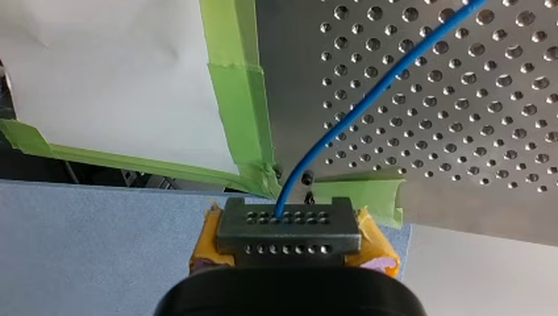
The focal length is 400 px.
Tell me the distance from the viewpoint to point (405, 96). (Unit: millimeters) I'd say 277 millimeters.
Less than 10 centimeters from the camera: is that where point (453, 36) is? No
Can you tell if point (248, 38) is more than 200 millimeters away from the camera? Yes
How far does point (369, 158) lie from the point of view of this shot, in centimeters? It's 33.2 centimeters away.
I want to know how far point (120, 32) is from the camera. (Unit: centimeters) The depth is 31.4 centimeters.
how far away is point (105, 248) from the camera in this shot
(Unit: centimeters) 49.2 centimeters or so.
